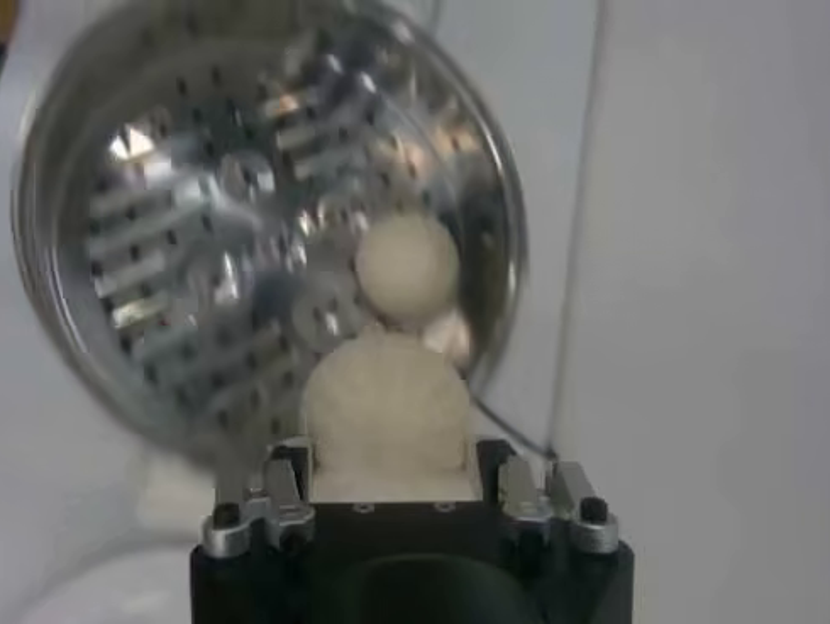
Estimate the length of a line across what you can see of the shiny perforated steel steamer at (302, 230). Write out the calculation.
Physical span ~ 28.6 cm
Edges: (14, 230), (524, 230)
Span in the image = 524 - 14 = 510 px
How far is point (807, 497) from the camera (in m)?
0.636
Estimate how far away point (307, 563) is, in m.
0.142
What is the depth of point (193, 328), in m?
0.357
